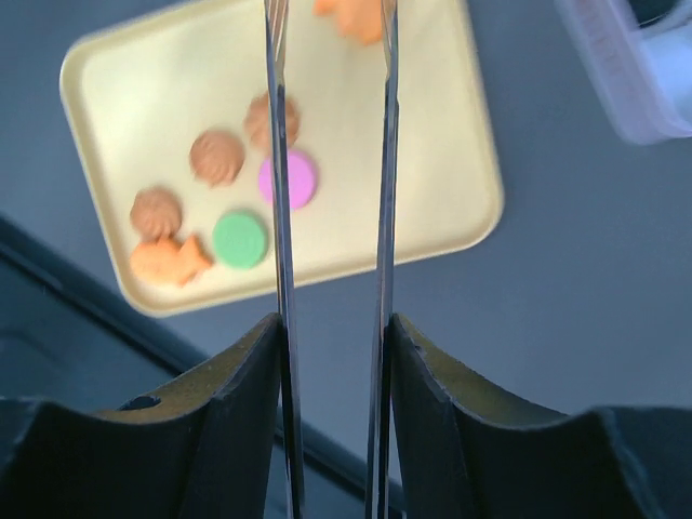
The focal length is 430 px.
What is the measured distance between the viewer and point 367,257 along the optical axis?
32.5 centimetres

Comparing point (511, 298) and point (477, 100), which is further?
point (511, 298)

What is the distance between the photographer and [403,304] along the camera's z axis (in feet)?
1.079

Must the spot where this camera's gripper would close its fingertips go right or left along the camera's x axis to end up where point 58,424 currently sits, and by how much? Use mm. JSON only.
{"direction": "left", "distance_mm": 20}

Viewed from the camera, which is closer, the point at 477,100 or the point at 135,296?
the point at 477,100

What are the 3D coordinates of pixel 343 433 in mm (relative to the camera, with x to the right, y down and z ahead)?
(-2, 143, 355)

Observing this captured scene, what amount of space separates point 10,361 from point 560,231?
0.483m

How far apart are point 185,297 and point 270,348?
26.3 cm

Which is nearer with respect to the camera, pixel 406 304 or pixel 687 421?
pixel 687 421

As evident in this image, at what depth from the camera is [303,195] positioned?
0.317 m

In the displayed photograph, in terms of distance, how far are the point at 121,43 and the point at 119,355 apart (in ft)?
0.843

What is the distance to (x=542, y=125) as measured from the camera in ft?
0.972

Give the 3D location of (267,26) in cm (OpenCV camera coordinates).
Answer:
(-5.8, -17.4, 30.9)

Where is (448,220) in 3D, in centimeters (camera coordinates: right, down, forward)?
(7.6, -3.2, 31.4)

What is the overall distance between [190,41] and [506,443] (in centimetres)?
35.8

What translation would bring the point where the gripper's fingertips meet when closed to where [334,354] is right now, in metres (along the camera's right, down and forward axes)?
(-0.005, 0.054, 0.195)

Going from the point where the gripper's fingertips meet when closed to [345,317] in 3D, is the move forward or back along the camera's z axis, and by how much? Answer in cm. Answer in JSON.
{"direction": "forward", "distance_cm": 18.9}

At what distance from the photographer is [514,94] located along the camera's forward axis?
0.296 meters

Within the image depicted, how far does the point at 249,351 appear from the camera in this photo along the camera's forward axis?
102 mm

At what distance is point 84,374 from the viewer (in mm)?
376

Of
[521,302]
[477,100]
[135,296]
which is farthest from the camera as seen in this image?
[135,296]

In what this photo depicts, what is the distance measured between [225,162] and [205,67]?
75mm

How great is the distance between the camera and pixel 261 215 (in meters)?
0.332

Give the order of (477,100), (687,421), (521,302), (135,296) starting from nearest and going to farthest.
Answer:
(687,421)
(477,100)
(521,302)
(135,296)

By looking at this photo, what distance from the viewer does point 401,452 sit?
110 mm

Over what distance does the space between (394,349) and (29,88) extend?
389mm

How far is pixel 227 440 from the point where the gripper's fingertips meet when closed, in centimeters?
8.1
